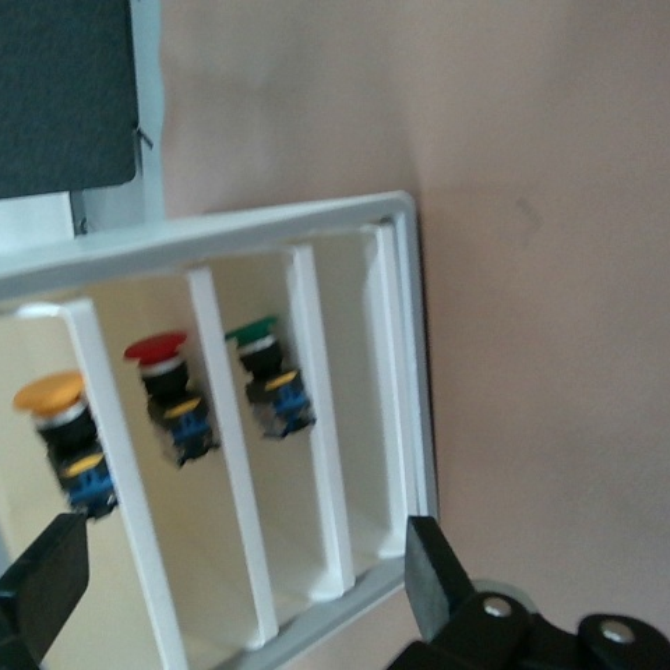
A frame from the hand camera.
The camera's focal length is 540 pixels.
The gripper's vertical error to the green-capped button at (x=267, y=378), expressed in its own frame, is 2.1 cm up.
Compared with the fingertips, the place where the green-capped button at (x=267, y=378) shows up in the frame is higher.
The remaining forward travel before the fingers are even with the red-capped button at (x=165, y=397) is 16.7 cm.
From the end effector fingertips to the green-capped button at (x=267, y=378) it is 19.1 cm.
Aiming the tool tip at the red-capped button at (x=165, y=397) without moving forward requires 6.0 cm left and 1.4 cm up.
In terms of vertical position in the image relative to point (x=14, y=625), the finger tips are further up.
